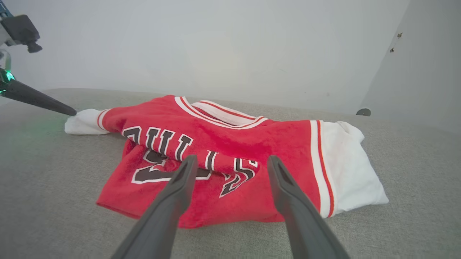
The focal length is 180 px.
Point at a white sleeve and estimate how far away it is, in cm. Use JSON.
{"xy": [84, 124], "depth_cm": 26.6}
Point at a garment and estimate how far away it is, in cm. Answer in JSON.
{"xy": [173, 128], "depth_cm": 19.6}
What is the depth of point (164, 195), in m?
0.076
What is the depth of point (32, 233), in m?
0.165
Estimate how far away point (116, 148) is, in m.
0.248
